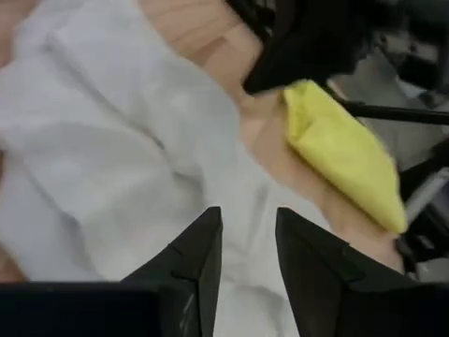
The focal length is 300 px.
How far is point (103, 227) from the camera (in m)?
0.19
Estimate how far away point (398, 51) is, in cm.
18.4
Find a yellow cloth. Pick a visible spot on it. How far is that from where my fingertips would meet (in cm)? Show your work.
Where the fingertips would meet: pixel (254, 224), depth ≈ 11.0 cm
Yellow cloth: pixel (329, 139), depth ≈ 46.6 cm
Ahead = object depth − fingertip depth = 46.6 − 11.0 = 35.6 cm
Right of the fingertips ≈ 14.8 cm
Down from the fingertips ≈ -6.9 cm
Total distance = √(ahead² + right² + down²) = √(35.6² + 14.8² + (-6.9)²) = 39.2 cm
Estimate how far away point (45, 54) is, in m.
0.21
